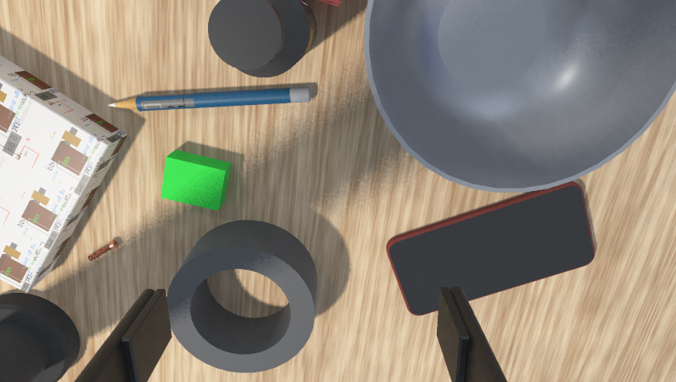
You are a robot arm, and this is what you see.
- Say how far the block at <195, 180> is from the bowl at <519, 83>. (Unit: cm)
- Just about 24.6 centimetres.
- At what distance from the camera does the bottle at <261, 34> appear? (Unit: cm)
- It's 19.0 centimetres away.
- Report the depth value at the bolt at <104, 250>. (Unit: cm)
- About 38.0 centimetres.
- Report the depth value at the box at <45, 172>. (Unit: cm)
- The box at <45, 172> sits about 32.9 centimetres away.
